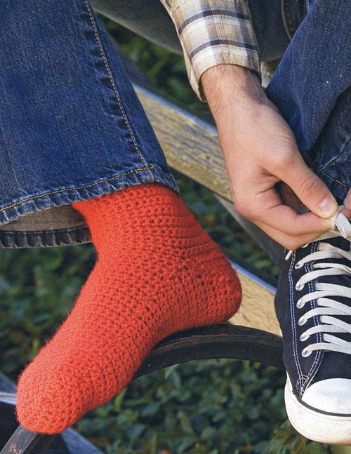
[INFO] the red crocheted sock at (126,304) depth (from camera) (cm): 94.6
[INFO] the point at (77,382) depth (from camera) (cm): 89.0
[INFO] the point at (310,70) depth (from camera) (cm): 93.7
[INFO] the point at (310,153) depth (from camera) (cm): 97.9
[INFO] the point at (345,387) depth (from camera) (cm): 90.9
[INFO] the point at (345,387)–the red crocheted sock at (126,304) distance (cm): 22.8
